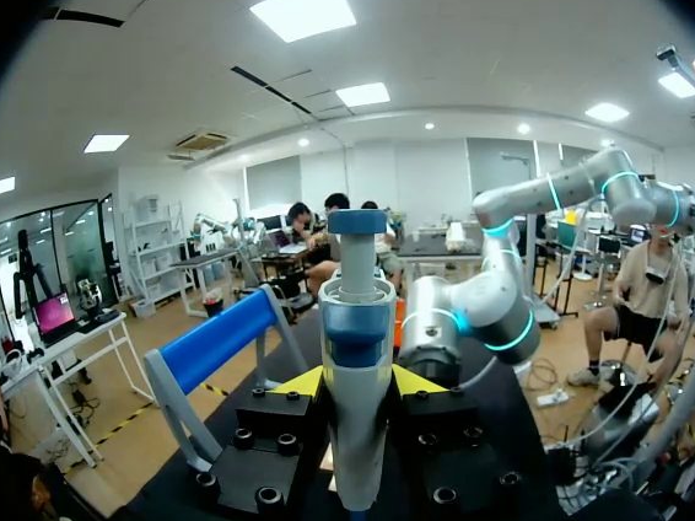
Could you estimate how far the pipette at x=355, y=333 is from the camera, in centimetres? Estimated at 7.9 centimetres.
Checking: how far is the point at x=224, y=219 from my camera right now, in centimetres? Depth: 555.8 centimetres.
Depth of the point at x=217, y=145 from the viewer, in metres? That's 3.828 metres.
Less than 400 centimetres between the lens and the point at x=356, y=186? no
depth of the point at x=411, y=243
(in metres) 2.444 metres, roughly.
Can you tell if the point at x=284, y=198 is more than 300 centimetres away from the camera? yes
